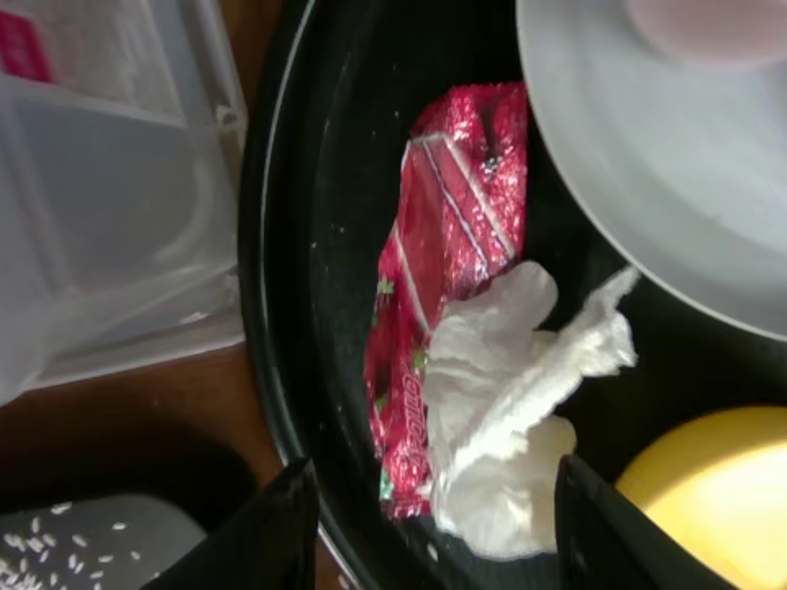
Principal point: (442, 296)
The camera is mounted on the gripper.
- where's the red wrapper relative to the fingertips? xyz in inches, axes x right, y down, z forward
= (0.2, -2.0, 2.4)
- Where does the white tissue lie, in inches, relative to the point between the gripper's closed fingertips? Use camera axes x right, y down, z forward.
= (0.8, -0.5, 2.2)
